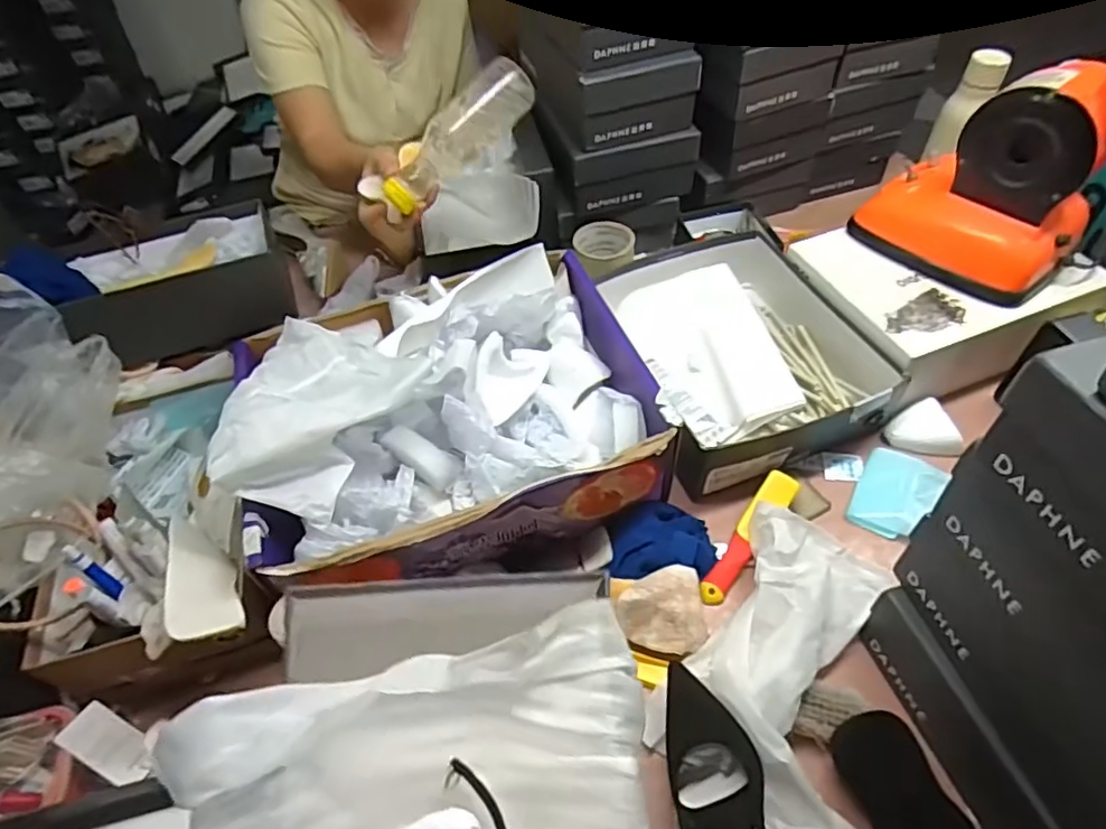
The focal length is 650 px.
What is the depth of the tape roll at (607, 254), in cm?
91.1
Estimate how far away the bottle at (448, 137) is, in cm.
72.6
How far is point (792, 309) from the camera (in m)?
0.74
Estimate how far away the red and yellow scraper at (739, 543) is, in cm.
67.1
